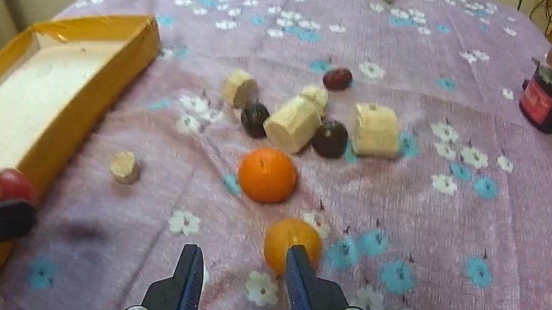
The horizontal direction the yellow-rimmed tray at x=25, y=113 must move in the image to reach the orange at x=267, y=177 is right.
Toward the yellow-rimmed tray at x=25, y=113, the orange at x=267, y=177 must move in the image in this vertical direction: up.
the depth move for the yellow-rimmed tray at x=25, y=113 to reach the orange at x=267, y=177, relative to the camera, is closer
